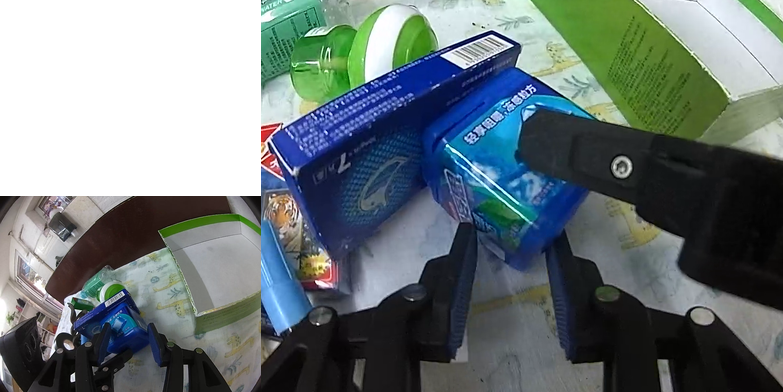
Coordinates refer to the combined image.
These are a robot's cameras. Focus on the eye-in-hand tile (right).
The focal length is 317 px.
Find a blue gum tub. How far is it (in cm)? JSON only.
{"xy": [500, 172], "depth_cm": 10.0}
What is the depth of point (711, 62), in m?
0.260
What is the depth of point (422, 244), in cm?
12.9
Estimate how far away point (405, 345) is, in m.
0.059
